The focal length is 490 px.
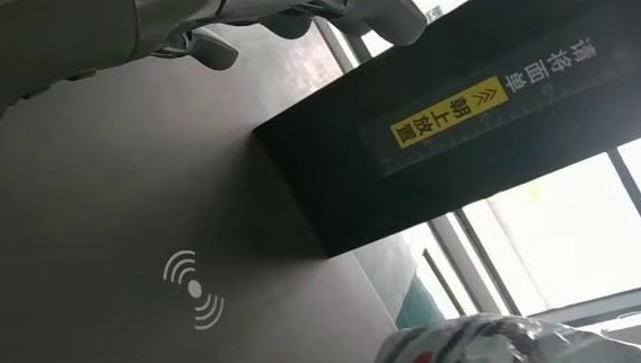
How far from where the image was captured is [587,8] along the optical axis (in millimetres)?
314

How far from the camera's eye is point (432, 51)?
0.360 metres

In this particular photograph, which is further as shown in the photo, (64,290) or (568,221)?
(568,221)

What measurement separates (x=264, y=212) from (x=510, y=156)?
0.197 m

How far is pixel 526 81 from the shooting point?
13.48 inches

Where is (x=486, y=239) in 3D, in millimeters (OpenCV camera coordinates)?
(978, 340, 2966)

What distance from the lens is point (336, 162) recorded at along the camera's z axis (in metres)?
0.422

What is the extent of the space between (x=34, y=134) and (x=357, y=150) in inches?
9.54

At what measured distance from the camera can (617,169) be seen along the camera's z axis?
2.489m

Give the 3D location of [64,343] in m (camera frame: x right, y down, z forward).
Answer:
(-0.123, 0.078, 0.231)

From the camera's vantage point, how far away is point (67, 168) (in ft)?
0.870

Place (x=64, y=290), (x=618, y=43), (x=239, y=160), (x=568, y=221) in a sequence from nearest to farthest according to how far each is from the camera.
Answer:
(x=64, y=290) < (x=618, y=43) < (x=239, y=160) < (x=568, y=221)

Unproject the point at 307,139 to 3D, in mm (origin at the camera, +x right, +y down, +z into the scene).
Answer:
(-12, -37, 425)

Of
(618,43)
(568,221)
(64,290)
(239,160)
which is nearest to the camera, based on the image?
(64,290)

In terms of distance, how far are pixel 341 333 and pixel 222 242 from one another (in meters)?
0.147

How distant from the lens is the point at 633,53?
313mm

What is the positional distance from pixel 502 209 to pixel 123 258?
2831mm

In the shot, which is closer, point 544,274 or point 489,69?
point 489,69

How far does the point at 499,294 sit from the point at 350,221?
9.333 ft

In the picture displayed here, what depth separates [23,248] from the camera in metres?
0.228

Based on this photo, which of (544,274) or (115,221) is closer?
(115,221)

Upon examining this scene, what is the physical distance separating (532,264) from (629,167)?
76.0 cm

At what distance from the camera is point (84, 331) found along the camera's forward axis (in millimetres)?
241
